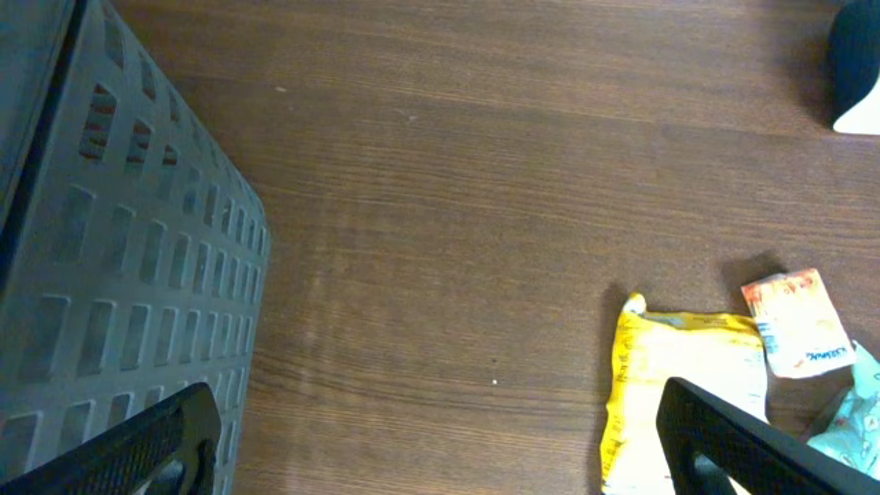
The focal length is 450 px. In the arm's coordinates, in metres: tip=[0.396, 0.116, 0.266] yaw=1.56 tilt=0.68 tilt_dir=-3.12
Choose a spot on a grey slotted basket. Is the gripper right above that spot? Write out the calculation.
Grey slotted basket: pixel (132, 293)
Spot straight below the gripper: (448, 366)
Offset right in the picture ≈ -0.134 m
Offset up in the picture ≈ 0.034 m
Picture right, in the arm's axes = (cos(yaw), sin(yaw)) = (cos(1.56), sin(1.56)) = (0.011, 1.000)
Picture up, in the arm's axes = (-sin(yaw), cos(yaw)) = (-1.000, 0.011)
Move = offset right × picture right + offset up × picture up = -0.134 × (0.011, 1.000) + 0.034 × (-1.000, 0.011) = (-0.035, -0.134) m
Goal = tip + move = (0.396, 0.116) + (-0.035, -0.134) = (0.361, -0.018) m
Distance to move = √((-0.035)² + (-0.134)²) = 0.138 m
Lined up (within 0.02 m)? 0.138 ≥ 0.02, so no
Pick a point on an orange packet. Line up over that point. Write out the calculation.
Orange packet: pixel (807, 345)
Spot straight below the gripper: (448, 366)
Offset right in the picture ≈ 0.275 m
Offset up in the picture ≈ 0.019 m
Picture right, in the arm's axes = (cos(yaw), sin(yaw)) = (cos(1.56), sin(1.56)) = (0.011, 1.000)
Picture up, in the arm's axes = (-sin(yaw), cos(yaw)) = (-1.000, 0.011)
Move = offset right × picture right + offset up × picture up = 0.275 × (0.011, 1.000) + 0.019 × (-1.000, 0.011) = (-0.016, 0.275) m
Goal = tip + move = (0.396, 0.116) + (-0.016, 0.275) = (0.380, 0.391) m
Distance to move = √((-0.016)² + 0.275²) = 0.275 m
Lined up to begin with (within 0.02 m)? 0.275 ≥ 0.02, so no
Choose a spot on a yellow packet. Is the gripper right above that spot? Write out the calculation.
Yellow packet: pixel (701, 348)
Spot straight below the gripper: (448, 366)
Offset right in the picture ≈ 0.196 m
Offset up in the picture ≈ 0.016 m
Picture right, in the arm's axes = (cos(yaw), sin(yaw)) = (cos(1.56), sin(1.56)) = (0.011, 1.000)
Picture up, in the arm's axes = (-sin(yaw), cos(yaw)) = (-1.000, 0.011)
Move = offset right × picture right + offset up × picture up = 0.196 × (0.011, 1.000) + 0.016 × (-1.000, 0.011) = (-0.014, 0.196) m
Goal = tip + move = (0.396, 0.116) + (-0.014, 0.196) = (0.382, 0.312) m
Distance to move = √((-0.014)² + 0.196²) = 0.196 m
Lined up (within 0.02 m)? 0.196 ≥ 0.02, so no
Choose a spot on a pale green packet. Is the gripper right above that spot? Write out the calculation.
Pale green packet: pixel (847, 442)
Spot straight below the gripper: (448, 366)
Offset right in the picture ≈ 0.294 m
Offset up in the picture ≈ -0.050 m
Picture right, in the arm's axes = (cos(yaw), sin(yaw)) = (cos(1.56), sin(1.56)) = (0.011, 1.000)
Picture up, in the arm's axes = (-sin(yaw), cos(yaw)) = (-1.000, 0.011)
Move = offset right × picture right + offset up × picture up = 0.294 × (0.011, 1.000) + (-0.050) × (-1.000, 0.011) = (0.053, 0.293) m
Goal = tip + move = (0.396, 0.116) + (0.053, 0.293) = (0.449, 0.409) m
Distance to move = √(0.053² + 0.293²) = 0.298 m
Lined up (within 0.02 m)? 0.298 ≥ 0.02, so no
